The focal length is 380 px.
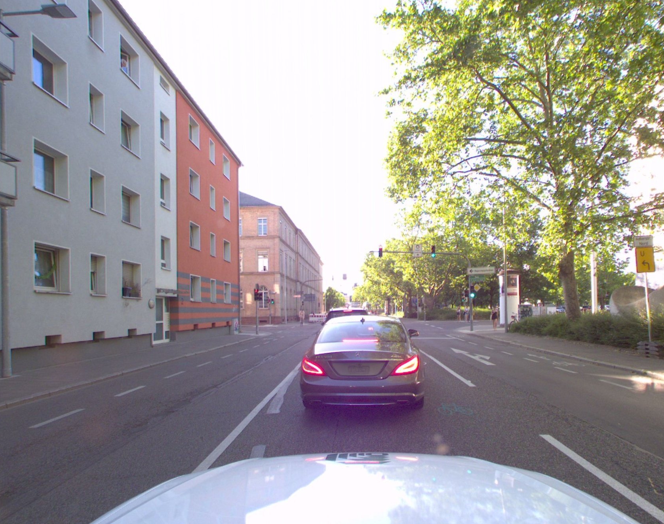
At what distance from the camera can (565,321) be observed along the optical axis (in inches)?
629

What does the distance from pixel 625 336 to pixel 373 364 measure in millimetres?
11400

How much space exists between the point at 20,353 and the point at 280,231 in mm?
37066

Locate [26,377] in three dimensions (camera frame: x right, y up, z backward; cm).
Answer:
(-738, -278, -945)

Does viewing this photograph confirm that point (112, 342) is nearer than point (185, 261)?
Yes

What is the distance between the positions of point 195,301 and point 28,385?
12.7 meters

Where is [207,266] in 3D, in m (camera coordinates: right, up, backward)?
(-7.07, -0.33, -22.41)

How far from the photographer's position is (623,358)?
10318 mm

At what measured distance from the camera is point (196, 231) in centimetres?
2167

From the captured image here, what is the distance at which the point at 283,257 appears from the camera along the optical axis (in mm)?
48086

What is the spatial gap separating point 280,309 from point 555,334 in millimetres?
32558

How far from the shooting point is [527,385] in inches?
284

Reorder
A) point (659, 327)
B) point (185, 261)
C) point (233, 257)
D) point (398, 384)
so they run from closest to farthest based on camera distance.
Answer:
point (398, 384)
point (659, 327)
point (185, 261)
point (233, 257)

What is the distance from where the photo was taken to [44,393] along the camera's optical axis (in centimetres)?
767

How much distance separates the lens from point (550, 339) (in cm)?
1627

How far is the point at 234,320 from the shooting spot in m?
26.2

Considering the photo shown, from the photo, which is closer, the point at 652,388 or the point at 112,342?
the point at 652,388

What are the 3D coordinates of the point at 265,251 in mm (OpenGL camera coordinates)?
(-7682, 1035, -45717)

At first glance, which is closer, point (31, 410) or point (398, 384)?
point (398, 384)

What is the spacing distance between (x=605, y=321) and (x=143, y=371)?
15165 millimetres

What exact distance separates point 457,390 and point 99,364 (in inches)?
408

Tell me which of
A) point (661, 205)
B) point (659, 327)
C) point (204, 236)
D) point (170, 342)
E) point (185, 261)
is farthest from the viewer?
point (204, 236)

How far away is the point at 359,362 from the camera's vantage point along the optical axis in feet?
16.4
